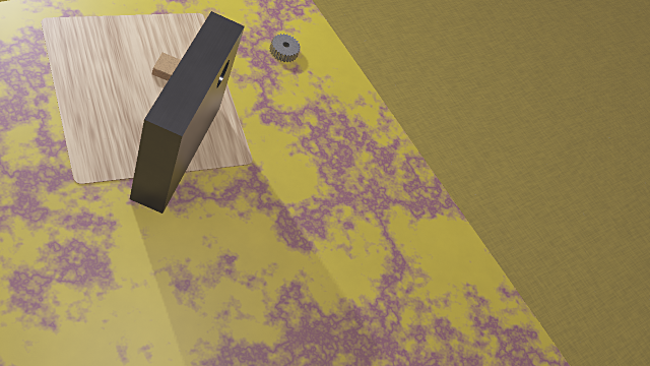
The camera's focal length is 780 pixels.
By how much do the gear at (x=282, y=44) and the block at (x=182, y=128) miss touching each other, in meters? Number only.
0.139
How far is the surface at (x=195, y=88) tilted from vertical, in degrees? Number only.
90
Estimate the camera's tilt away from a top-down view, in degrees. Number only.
38
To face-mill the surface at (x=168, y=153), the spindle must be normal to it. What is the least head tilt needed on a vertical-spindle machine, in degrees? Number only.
90
